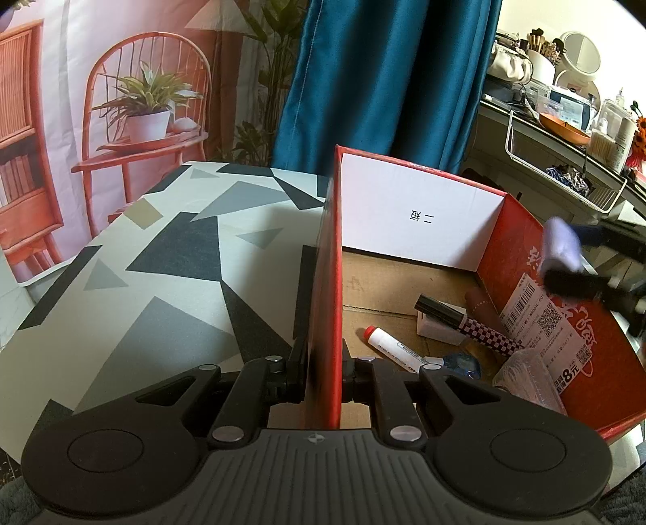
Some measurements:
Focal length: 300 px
the point at (x=395, y=377) z-depth = 88 millimetres.
the point at (x=437, y=206) z-depth = 339 millimetres.
the point at (x=493, y=157) z-depth = 1083 millimetres.
the point at (x=410, y=290) z-depth = 339 millimetres.
the point at (x=502, y=213) z-depth = 332 millimetres.
the point at (x=501, y=129) z-depth = 982 millimetres.
